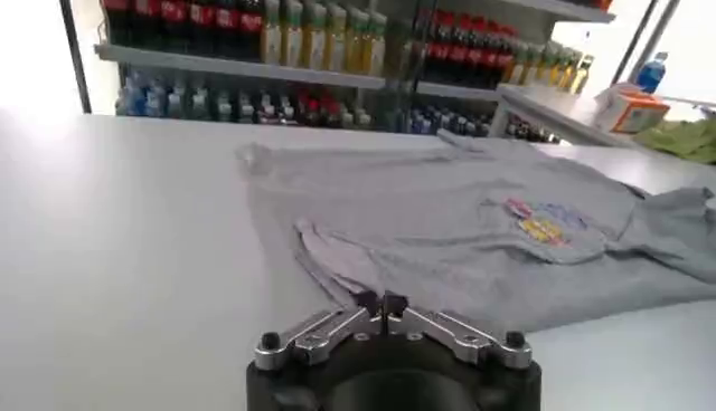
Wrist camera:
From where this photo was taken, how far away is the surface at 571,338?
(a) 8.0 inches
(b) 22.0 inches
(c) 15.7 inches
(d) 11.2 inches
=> (d)
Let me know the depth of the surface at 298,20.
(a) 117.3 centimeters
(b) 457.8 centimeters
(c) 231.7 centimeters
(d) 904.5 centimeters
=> (a)
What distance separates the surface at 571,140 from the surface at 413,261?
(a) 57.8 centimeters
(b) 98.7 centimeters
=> (b)
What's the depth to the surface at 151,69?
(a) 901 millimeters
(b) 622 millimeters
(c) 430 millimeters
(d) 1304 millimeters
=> (d)
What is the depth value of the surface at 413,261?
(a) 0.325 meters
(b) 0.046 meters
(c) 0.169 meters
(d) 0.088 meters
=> (a)
